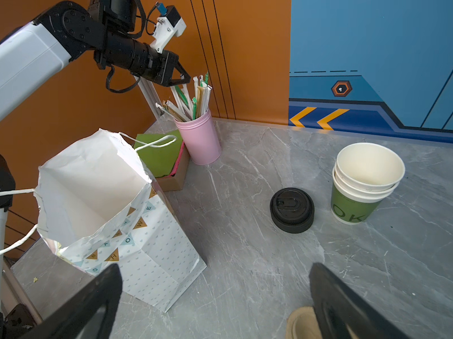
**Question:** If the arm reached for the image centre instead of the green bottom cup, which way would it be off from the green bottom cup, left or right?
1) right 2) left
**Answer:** 2

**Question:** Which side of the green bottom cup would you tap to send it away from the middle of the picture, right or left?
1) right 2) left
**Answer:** 2

